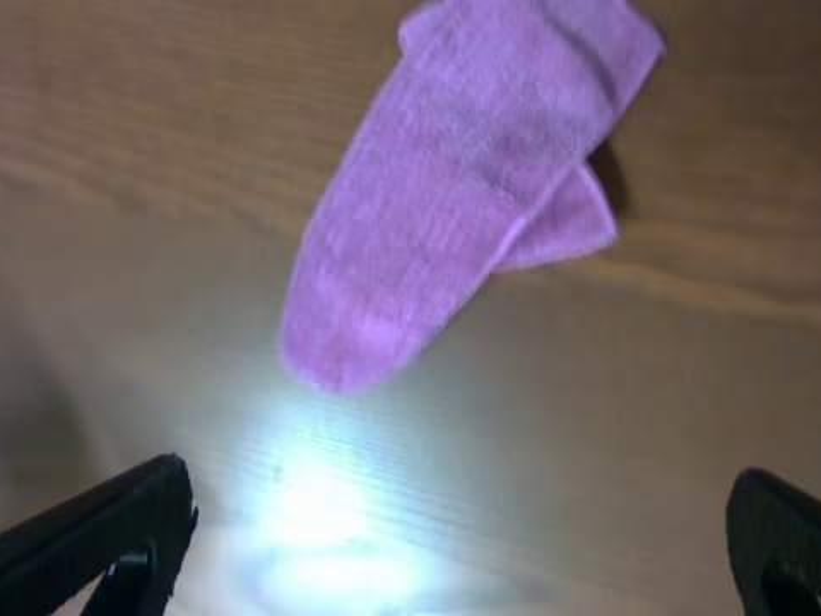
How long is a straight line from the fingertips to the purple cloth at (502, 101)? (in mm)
239 mm
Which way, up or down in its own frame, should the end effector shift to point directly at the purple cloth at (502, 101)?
up
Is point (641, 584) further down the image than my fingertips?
yes
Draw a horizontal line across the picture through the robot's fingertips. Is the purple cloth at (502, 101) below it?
no
